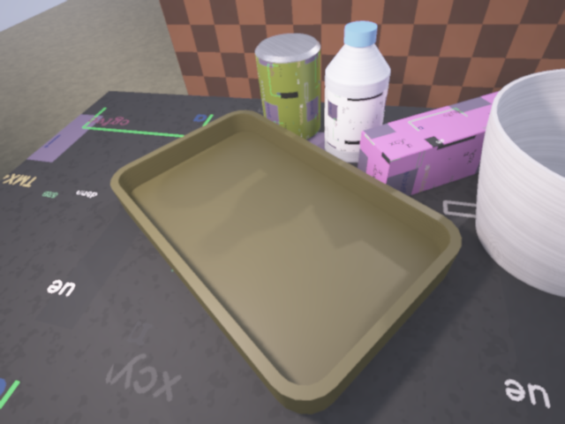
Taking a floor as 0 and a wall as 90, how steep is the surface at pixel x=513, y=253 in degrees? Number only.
75
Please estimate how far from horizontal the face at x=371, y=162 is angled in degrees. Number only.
90
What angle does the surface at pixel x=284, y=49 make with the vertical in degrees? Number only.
90
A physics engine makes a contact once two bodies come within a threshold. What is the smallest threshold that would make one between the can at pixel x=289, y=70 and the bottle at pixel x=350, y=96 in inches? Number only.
0.6
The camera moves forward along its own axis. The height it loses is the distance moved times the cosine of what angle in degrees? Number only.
43
